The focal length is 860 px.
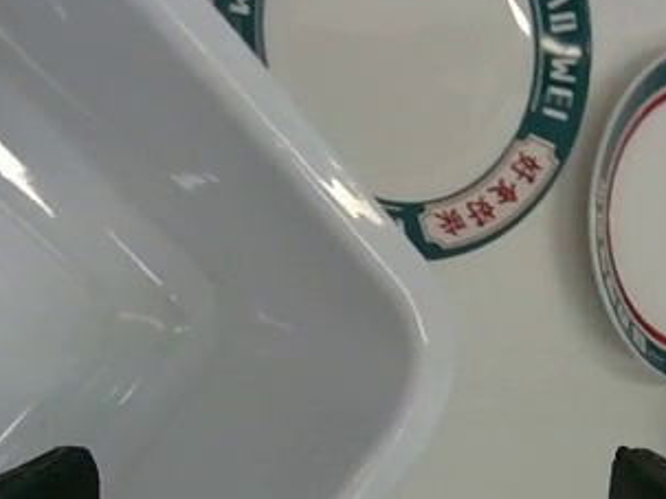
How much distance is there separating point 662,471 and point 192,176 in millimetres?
197

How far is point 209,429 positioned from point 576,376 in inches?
9.27

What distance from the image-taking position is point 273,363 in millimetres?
327

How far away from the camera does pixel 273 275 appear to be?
30.5 centimetres

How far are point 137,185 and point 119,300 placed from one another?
0.053 m

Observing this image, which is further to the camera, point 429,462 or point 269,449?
point 429,462

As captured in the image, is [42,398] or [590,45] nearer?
[42,398]

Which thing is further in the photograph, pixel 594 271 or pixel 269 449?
pixel 594 271

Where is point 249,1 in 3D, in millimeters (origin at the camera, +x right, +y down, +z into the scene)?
(-34, -101, 372)

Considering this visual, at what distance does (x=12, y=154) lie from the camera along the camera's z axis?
1.086 feet

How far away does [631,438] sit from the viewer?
0.501 metres

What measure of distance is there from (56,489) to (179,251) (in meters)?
0.226

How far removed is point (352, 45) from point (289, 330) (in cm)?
14.9

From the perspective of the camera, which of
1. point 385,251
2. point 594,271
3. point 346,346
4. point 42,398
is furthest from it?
point 594,271

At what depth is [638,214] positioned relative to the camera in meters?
0.491

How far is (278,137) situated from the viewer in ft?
0.770

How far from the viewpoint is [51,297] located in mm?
341

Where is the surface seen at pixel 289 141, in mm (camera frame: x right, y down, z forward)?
(-11, -28, 236)

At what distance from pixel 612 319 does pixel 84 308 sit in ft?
0.924

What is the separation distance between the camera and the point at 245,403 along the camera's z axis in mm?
329

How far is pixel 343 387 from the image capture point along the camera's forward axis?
0.281 meters

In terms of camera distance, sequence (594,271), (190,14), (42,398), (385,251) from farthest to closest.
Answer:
(594,271) > (42,398) > (385,251) > (190,14)

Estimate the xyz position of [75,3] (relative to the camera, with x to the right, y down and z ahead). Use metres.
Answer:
(-0.068, -0.065, 0.243)
